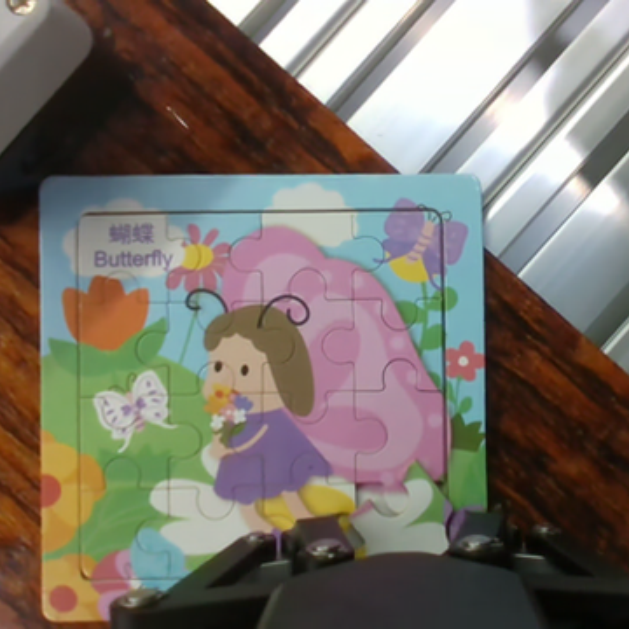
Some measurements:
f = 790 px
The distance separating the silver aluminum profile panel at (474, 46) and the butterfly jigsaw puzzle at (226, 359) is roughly 13.8cm.
